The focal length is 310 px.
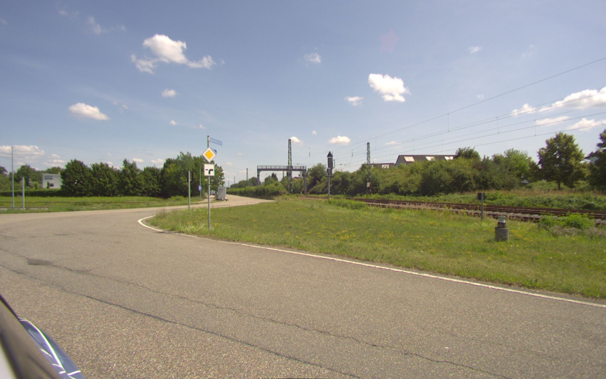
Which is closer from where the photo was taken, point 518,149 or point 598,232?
point 598,232

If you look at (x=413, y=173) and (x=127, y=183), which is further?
(x=127, y=183)

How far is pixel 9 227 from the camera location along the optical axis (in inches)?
509

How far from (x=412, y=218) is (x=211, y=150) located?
45.3ft

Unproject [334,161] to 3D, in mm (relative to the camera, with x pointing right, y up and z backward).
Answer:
(4491, 3202, -39245)

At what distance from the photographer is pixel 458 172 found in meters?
46.8

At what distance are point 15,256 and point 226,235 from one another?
4961 millimetres

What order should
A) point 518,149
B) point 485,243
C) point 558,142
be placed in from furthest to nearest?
point 518,149 → point 558,142 → point 485,243

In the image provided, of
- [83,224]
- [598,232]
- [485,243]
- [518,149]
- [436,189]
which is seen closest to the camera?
[485,243]

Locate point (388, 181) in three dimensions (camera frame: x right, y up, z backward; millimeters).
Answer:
(19020, 1454, -66367)

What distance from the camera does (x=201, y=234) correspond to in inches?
424

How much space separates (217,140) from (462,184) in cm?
4366

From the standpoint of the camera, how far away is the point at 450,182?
47.3m

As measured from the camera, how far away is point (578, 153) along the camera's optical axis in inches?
1506

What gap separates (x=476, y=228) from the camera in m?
14.4

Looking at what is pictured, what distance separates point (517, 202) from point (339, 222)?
82.2 ft

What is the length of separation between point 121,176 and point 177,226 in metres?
78.5

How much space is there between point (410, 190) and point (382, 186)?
12.3 meters

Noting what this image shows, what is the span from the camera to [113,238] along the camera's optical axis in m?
9.37

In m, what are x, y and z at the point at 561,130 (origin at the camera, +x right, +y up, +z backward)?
(32.86, 7.01, -39.36)

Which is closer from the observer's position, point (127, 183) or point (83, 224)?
point (83, 224)

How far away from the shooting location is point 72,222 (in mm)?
14774

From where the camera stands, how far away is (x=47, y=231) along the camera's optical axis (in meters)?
11.4
